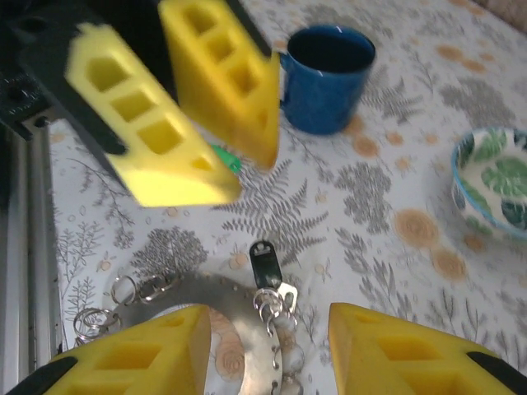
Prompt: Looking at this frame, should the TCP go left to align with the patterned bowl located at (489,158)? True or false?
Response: False.

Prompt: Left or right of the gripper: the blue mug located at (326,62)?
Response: right

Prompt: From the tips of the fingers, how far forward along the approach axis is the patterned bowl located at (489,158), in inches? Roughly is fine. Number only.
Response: 9

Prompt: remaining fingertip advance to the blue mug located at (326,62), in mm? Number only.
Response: 322

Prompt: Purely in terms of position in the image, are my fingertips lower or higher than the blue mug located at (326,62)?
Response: Lower.

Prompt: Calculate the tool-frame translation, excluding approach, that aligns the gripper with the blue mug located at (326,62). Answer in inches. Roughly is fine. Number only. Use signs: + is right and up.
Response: 3, 2

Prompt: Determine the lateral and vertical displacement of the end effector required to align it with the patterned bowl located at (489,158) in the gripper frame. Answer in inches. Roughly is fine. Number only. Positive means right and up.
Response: 9, -1

